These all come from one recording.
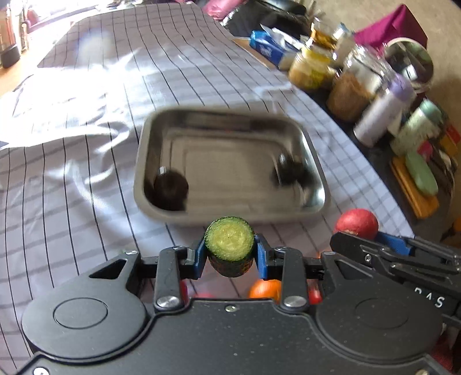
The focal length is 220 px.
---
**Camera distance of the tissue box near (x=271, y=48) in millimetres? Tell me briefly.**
The tissue box near (x=271, y=48) sits 505 mm from the camera.

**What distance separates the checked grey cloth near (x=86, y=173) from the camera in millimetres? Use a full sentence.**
The depth of the checked grey cloth near (x=86, y=173) is 242 mm.

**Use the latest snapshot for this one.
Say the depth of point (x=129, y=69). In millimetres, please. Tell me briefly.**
From the lens, point (x=129, y=69) is about 380 mm away.

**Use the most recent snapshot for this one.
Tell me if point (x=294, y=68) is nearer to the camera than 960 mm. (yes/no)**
yes

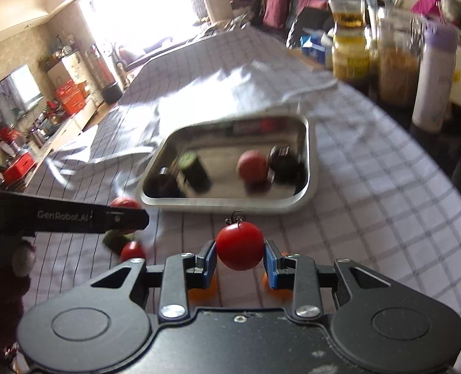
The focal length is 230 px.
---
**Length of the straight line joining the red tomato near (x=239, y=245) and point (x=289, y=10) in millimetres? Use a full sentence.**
Measured in 3D, the distance from the red tomato near (x=239, y=245) to point (x=289, y=10) is 3353 mm.

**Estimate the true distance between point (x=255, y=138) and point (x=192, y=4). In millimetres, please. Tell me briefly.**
The Euclidean distance from point (x=255, y=138) to point (x=192, y=4) measures 4320 mm.

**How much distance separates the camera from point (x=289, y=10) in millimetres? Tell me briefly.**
Looking through the camera, point (x=289, y=10) is about 2330 mm away.

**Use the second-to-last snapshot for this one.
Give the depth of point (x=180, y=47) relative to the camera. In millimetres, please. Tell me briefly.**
The distance from the camera to point (x=180, y=47) is 476 mm.

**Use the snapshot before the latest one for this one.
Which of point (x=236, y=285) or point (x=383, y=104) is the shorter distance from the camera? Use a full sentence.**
Comparing point (x=236, y=285) with point (x=383, y=104), the nearer to the camera is point (x=236, y=285).

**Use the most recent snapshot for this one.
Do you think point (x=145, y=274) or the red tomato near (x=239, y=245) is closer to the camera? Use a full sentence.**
Measured from the camera, the closer of point (x=145, y=274) and the red tomato near (x=239, y=245) is point (x=145, y=274).

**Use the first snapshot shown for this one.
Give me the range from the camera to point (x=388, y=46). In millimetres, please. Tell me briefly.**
Looking through the camera, point (x=388, y=46) is about 493 mm away.

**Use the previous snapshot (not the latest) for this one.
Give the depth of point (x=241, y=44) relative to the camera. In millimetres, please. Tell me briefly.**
Point (x=241, y=44) has a depth from the camera of 570 mm.

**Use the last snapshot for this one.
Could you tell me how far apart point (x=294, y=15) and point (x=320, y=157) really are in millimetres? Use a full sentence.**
The vector from point (x=294, y=15) to point (x=320, y=157) has a length of 2867 mm.

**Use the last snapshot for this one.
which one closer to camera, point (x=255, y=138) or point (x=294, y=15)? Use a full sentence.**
Measured from the camera, the closer of point (x=255, y=138) and point (x=294, y=15) is point (x=255, y=138).

